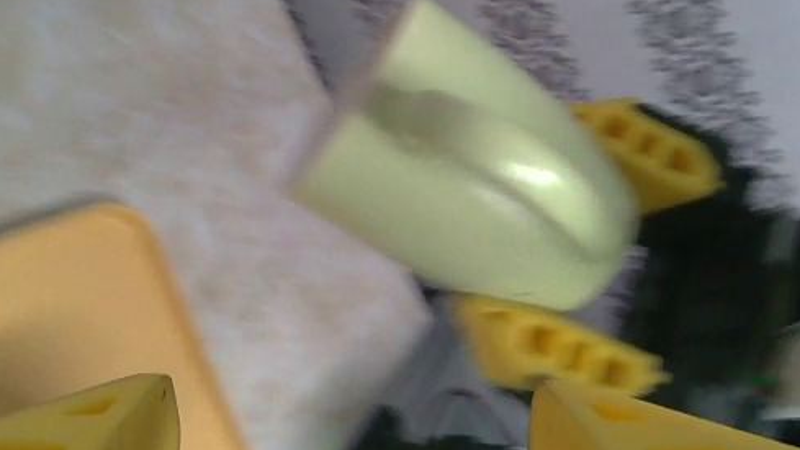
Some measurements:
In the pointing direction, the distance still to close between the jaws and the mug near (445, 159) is 3.6 in.
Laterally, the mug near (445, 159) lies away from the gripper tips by 1.0 in to the right.
